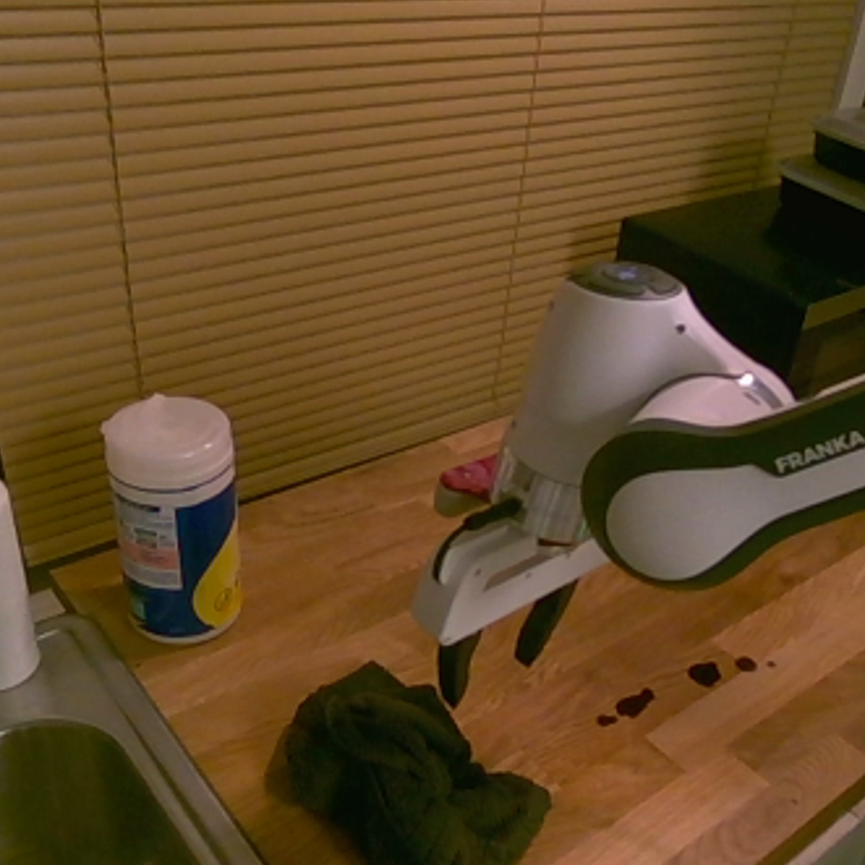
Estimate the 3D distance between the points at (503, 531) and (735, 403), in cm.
18.0
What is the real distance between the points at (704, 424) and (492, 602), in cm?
22.0
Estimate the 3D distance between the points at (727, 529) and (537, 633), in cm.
31.7
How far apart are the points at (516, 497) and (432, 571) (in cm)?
7.4
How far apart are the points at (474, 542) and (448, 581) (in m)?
0.031
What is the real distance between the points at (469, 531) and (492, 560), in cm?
2.8
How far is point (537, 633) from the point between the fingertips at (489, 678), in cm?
5.2
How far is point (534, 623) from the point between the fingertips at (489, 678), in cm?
5.6
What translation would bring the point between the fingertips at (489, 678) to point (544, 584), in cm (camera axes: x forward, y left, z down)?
-7.2, -3.8, -8.2
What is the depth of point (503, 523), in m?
0.696
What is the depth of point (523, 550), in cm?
70.4
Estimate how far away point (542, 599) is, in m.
0.824
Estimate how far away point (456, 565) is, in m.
0.679
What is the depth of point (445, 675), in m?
0.787
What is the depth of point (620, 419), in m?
0.648
